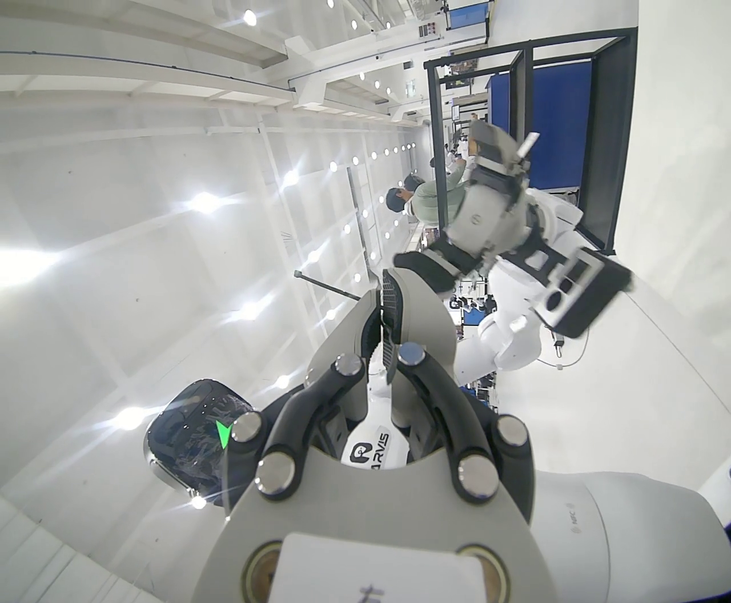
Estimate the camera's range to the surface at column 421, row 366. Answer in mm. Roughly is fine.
83 mm
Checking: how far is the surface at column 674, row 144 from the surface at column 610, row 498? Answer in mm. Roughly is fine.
549 mm
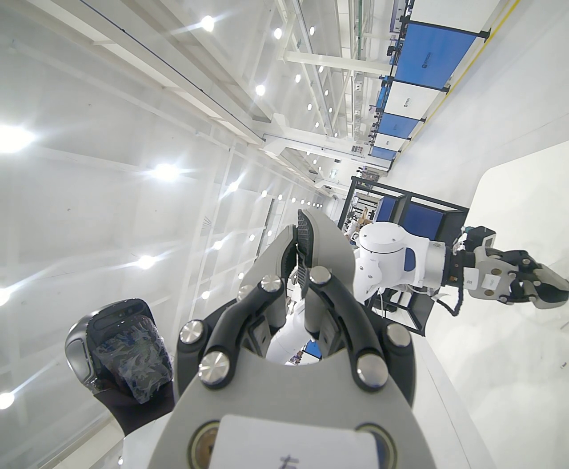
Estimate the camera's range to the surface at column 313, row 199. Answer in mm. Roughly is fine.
7032 mm
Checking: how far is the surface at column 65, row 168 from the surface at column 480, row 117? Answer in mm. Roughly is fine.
4717 mm
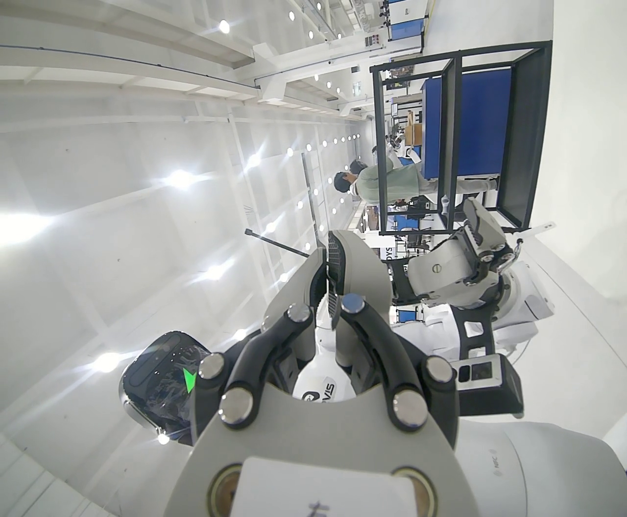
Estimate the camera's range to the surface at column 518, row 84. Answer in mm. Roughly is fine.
1100 mm
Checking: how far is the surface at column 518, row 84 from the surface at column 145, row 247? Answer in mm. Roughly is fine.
4547 mm
